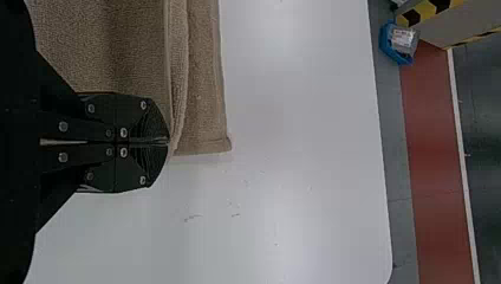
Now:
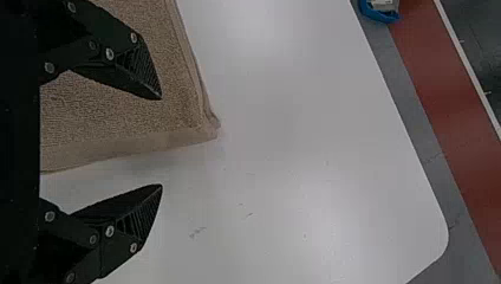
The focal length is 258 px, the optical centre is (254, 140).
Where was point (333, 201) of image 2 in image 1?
[306, 221]
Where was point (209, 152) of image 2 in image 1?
[218, 152]
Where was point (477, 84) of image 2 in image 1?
[461, 145]
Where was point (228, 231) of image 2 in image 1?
[215, 223]
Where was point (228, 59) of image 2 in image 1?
[255, 75]
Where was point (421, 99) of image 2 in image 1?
[408, 143]
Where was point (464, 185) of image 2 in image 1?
[421, 232]
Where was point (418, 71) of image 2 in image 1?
[414, 117]
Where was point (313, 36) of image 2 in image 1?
[332, 73]
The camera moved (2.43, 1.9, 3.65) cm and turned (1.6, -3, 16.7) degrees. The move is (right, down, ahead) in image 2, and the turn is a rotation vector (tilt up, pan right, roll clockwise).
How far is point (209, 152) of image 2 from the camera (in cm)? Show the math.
In image 1: (218, 152)
Lens distortion: small
With the camera's turn undone = (218, 152) rotated by (-1.6, 3, -16.7) degrees = (237, 167)
Disparity in x = 237 - 209 = 28 px
Pixels from centre = 237 - 254 = -17 px
Depth = (focal length * move right - pixels from centre * move ahead) / disparity = (258 * 2.43 - (-17) * 3.65) / 28 = (626.94 - (-62.05)) / 28 = 688.99 / 28 = 24.6 cm
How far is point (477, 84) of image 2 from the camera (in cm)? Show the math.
In image 1: (461, 145)
Lens distortion: small
With the camera's turn undone = (461, 145) rotated by (-1.6, 3, -16.7) degrees = (477, 88)
Disparity in y = 88 - 84 = 4 px, too small to triangulate
Depth: about 224.3 cm
